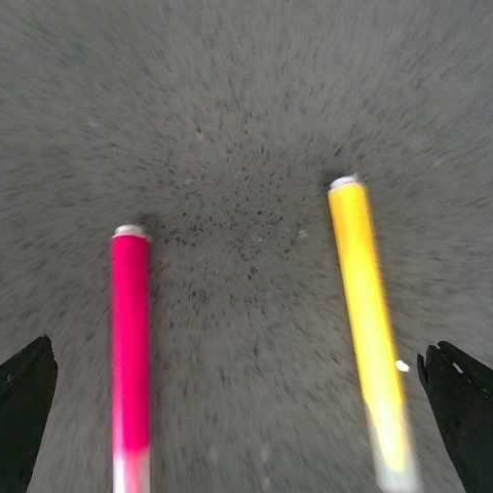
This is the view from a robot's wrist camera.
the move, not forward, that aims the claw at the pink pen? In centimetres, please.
3.6 cm to the left, then 6.1 cm down
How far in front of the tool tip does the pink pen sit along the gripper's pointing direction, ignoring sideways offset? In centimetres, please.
6.5 cm
